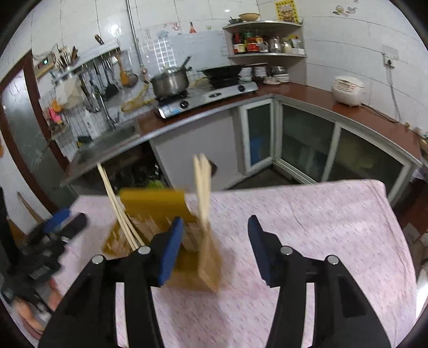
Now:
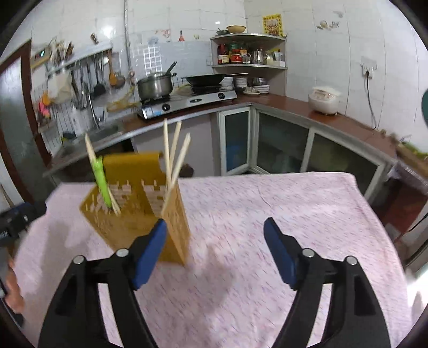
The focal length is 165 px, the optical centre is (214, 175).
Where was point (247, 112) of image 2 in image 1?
[269, 105]
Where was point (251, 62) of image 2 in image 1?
[269, 50]
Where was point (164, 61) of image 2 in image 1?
[176, 54]
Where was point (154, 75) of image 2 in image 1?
[168, 72]
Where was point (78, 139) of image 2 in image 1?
[94, 142]
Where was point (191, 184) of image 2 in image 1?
[219, 200]
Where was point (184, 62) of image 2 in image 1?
[198, 54]
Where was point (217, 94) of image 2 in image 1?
[236, 87]
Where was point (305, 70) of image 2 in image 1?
[325, 58]
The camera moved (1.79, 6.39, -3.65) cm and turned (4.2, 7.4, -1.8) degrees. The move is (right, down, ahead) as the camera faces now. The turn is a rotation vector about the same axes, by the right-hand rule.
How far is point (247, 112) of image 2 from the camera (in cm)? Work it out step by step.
Same point in image 1: (269, 105)
Lens distortion: too large to triangulate
Depth by eye ~ 121.4 cm
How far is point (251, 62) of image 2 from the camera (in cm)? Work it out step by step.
Same point in image 1: (269, 50)
Lens distortion: too large to triangulate
Depth by eye ~ 127.2 cm
